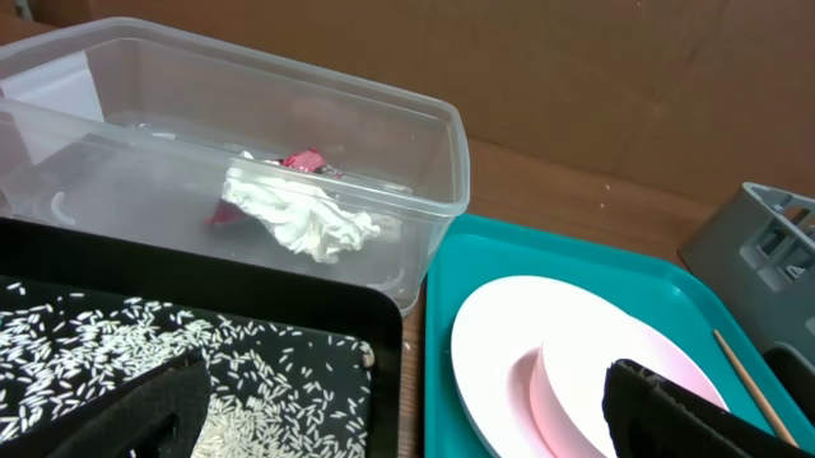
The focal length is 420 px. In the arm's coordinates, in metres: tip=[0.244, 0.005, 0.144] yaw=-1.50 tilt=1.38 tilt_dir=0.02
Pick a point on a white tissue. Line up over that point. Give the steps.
White tissue: at (318, 229)
Spot straight below the gripper: below the picture
Gap right in the picture ≈ -0.035 m
Gap up in the picture ≈ 0.160 m
Picture right, in the arm's axes = (cos(yaw), sin(yaw)) = (cos(-1.50), sin(-1.50)) = (0.071, -0.997)
Picture up, in the arm's axes = (-sin(yaw), cos(yaw)) = (0.997, 0.071)
Move = gap right * picture right + gap up * picture up = -0.035 * (0.071, -0.997) + 0.160 * (0.997, 0.071) = (0.157, 0.046) m
New position = tip + move = (0.244, 0.005) + (0.157, 0.046) = (0.401, 0.051) m
Distance to move = sqrt(0.157^2 + 0.046^2) = 0.164 m
Lined up before moving (within 0.02 m)? 0.164 >= 0.02, so no
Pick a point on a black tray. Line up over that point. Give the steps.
Black tray: at (52, 255)
Spot straight below the gripper: below the picture
Gap right in the picture ≈ -0.186 m
Gap up in the picture ≈ 0.132 m
Picture right, in the arm's axes = (cos(yaw), sin(yaw)) = (cos(-1.50), sin(-1.50)) = (0.071, -0.997)
Picture up, in the arm's axes = (-sin(yaw), cos(yaw)) = (0.997, 0.071)
Move = gap right * picture right + gap up * picture up = -0.186 * (0.071, -0.997) + 0.132 * (0.997, 0.071) = (0.118, 0.195) m
New position = tip + move = (0.244, 0.005) + (0.118, 0.195) = (0.362, 0.200) m
Distance to move = sqrt(0.118^2 + 0.195^2) = 0.228 m
Lined up before moving (within 0.02 m)? 0.228 >= 0.02, so no
